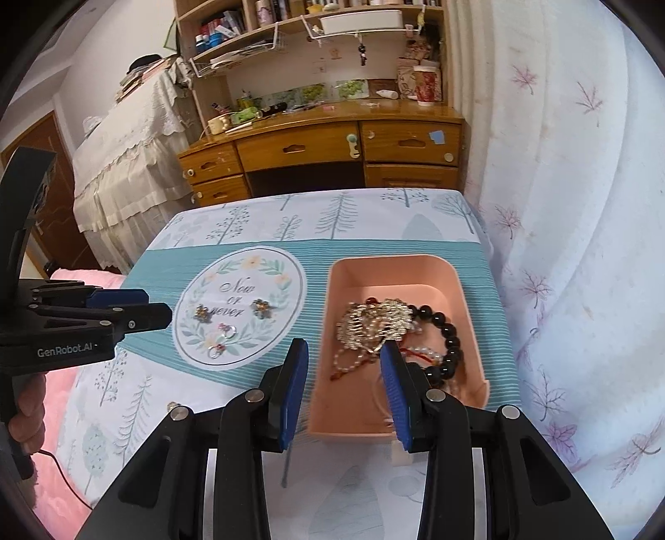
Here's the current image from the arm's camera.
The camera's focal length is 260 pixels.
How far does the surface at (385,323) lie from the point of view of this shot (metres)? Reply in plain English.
In this image, the depth of the surface at (385,323) is roughly 0.233 meters.
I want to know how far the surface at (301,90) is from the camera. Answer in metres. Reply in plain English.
Relative to the camera, the surface at (301,90) sits at a depth of 1.075 meters.
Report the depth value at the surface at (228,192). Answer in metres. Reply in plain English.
The distance between the lens and the surface at (228,192) is 1.022 meters.
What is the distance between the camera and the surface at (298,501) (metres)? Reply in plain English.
The surface at (298,501) has a depth from the camera of 0.155 meters.
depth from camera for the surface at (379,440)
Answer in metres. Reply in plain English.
Along the camera's viewing axis, the surface at (379,440) is 0.169 meters out.
